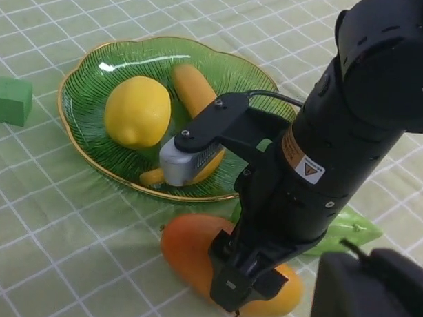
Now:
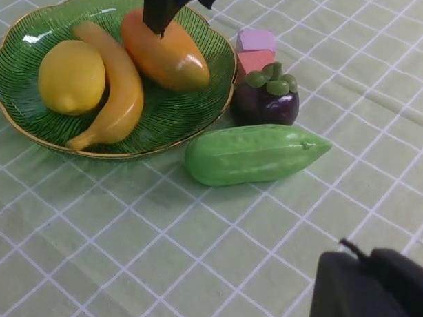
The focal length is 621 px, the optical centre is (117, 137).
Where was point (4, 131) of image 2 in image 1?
[62, 150]
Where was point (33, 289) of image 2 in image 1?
[63, 308]
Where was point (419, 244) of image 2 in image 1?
out of view
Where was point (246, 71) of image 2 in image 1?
hidden
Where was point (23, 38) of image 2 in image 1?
[98, 65]
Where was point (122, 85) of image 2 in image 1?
hidden
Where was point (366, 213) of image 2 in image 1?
hidden
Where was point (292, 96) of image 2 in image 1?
hidden
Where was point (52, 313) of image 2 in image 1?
out of view
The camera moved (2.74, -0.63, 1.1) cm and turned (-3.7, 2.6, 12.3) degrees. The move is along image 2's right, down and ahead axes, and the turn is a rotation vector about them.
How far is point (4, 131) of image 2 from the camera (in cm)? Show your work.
Same point in image 1: (62, 150)
Lens distortion: small
Corrected for the turn = (62, 150) rotated by (3.7, -2.6, -12.3) degrees = (33, 125)
Shift in x = 33 - 4 = 29 px
Pixels from centre = 33 - 117 = -84 px
Depth = (focal length * move right - pixels from centre * move ahead) / shift = (621 * 2.74 - (-84) * 1.1) / 29 = (1701.54 - (-92.4)) / 29 = 1793.94 / 29 = 61.9 cm
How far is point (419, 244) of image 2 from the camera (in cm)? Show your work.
Same point in image 1: out of view, so can't triangulate
Estimated depth: about 53.2 cm
